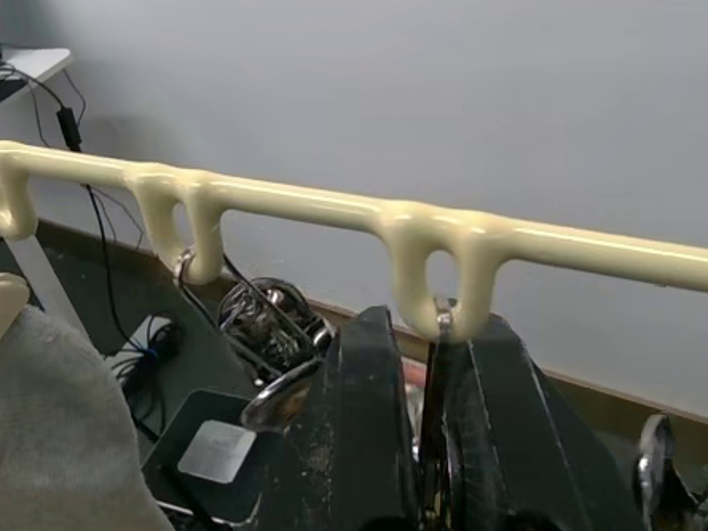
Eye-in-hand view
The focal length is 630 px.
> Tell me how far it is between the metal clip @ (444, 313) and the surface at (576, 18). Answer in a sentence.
The distance from the metal clip @ (444, 313) to the surface at (576, 18) is 736 mm.
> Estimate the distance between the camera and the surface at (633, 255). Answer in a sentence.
The distance between the lens and the surface at (633, 255) is 70 mm.
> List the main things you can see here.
Cream bar with loops, black gripper jaws, metal hooks, black cables, grey fabric, grey wall
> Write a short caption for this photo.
A black gripper reaches up to a cream rail with hanging loops.
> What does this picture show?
A glossy cream-coloured bar with U-shaped loops runs across the view in front of a plain grey wall, with a black gripper at one loop and cables and metal items below.
